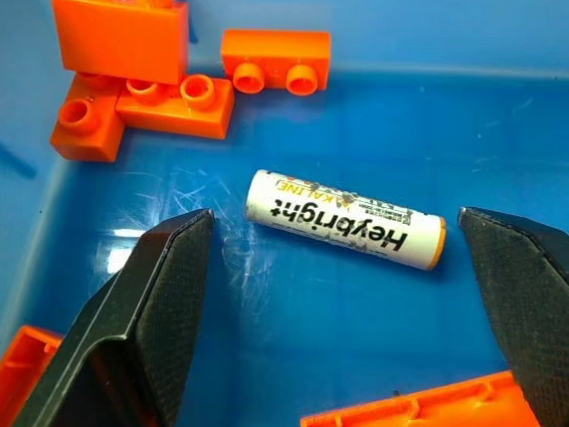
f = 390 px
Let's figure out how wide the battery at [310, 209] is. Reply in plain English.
The width across the battery at [310, 209] works out to 0.013 metres.

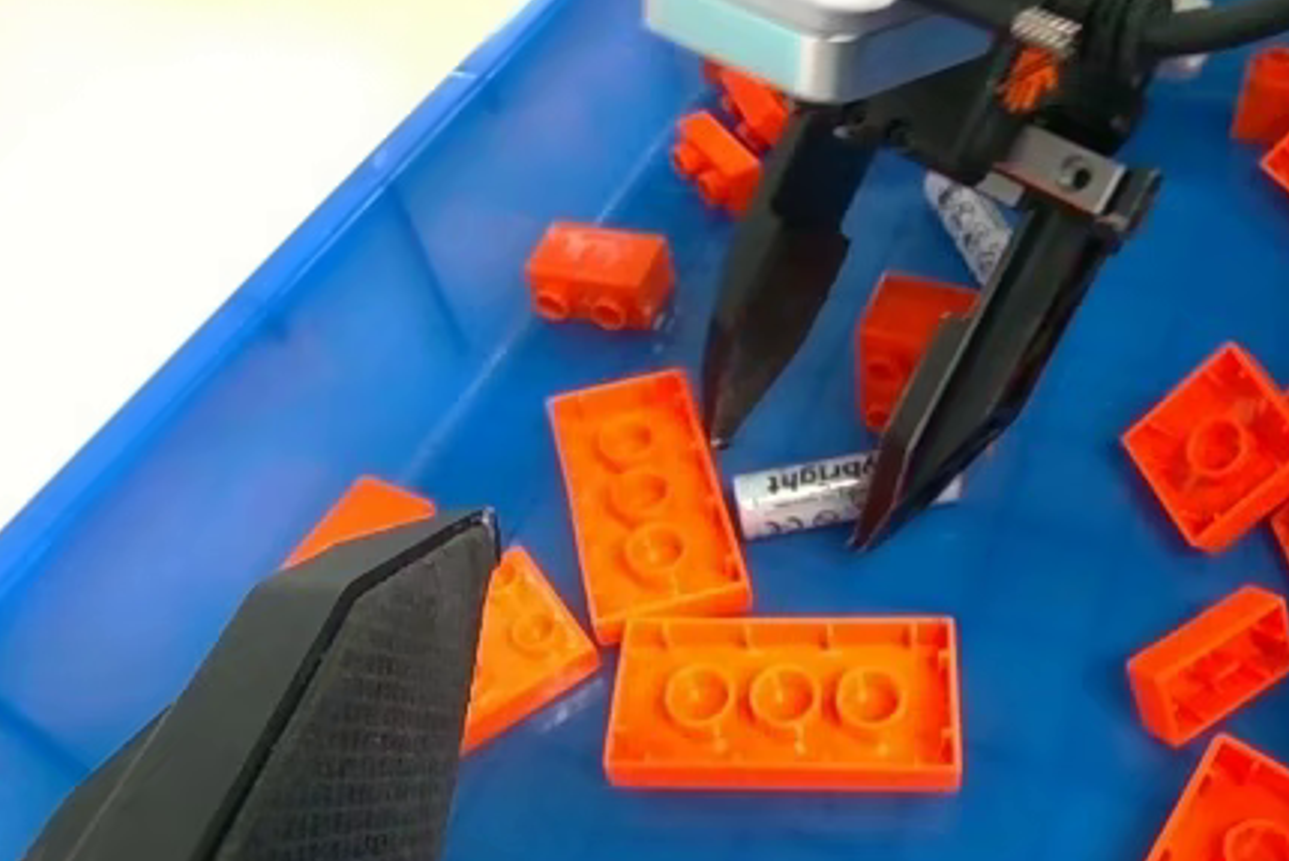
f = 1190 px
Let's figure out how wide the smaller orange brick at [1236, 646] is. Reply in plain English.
The width across the smaller orange brick at [1236, 646] works out to 0.017 metres.

